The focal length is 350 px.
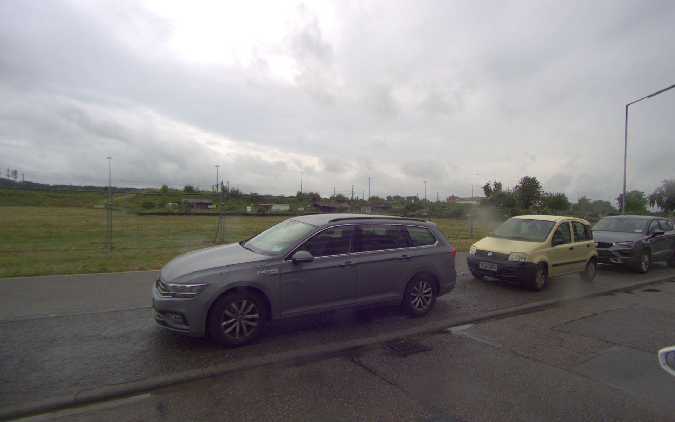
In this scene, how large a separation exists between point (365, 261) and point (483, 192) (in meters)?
79.9

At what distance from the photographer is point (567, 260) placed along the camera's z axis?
7.79m

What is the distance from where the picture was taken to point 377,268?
194 inches

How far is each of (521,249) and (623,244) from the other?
5110mm

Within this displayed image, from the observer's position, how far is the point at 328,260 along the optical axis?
458 centimetres

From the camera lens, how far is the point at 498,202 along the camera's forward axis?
77161mm

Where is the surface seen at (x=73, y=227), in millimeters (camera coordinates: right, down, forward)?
(-12135, 615, 15757)

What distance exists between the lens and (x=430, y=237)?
5.66 meters

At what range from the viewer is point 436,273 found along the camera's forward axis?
18.2 feet

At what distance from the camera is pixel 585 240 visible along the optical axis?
27.7 feet

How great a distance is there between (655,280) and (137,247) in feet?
47.2

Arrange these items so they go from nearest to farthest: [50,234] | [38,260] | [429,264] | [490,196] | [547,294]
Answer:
[429,264] < [547,294] < [38,260] < [50,234] < [490,196]

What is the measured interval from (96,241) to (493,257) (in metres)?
12.7

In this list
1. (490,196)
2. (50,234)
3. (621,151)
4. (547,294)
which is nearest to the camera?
(547,294)

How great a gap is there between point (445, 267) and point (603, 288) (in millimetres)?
4671

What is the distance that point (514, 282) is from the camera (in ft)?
25.0

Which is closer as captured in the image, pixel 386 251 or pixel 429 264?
pixel 386 251

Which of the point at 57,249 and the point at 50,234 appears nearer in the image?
the point at 57,249

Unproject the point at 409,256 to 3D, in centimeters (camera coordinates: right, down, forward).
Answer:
(104, 63, 523)

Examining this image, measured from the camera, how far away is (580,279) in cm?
841

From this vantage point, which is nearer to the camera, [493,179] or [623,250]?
[623,250]

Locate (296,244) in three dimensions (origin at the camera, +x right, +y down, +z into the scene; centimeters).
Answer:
(-56, 38, 446)

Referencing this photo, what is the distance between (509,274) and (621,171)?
20768 mm
